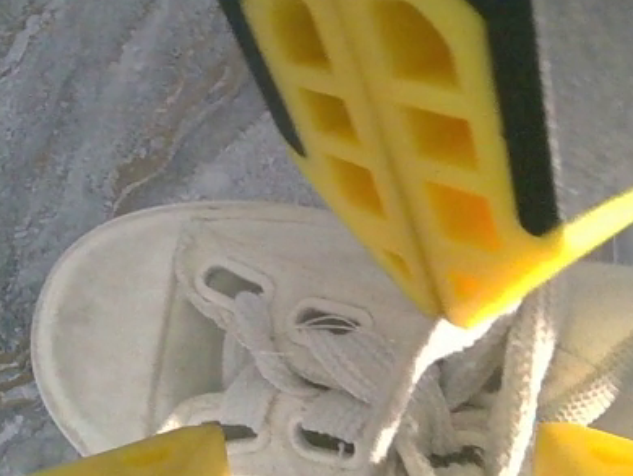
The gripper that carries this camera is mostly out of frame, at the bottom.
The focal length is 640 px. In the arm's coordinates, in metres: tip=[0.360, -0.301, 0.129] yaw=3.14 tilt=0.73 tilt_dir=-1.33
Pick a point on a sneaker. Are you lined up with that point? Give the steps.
Sneaker: at (380, 421)
Going straight down, the gripper lands at: (392, 457)
Error right in the picture ~ -0.001 m
Error up in the picture ~ 0.006 m
Picture right, in the arm's axes = (cos(yaw), sin(yaw)) = (cos(3.14), sin(3.14)) = (-1.000, 0.002)
Picture up, in the arm's axes = (-sin(yaw), cos(yaw)) = (-0.002, -1.000)
Move = error right * picture right + error up * picture up = -0.001 * (-1.000, 0.002) + 0.006 * (-0.002, -1.000) = (0.001, -0.006) m
New position = tip + move = (0.360, -0.301) + (0.001, -0.006) = (0.361, -0.307) m
Distance to move = sqrt(0.001**2 + (-0.006)**2) = 0.006 m
Lined up (within 0.02 m)? 0.006 < 0.02, so yes
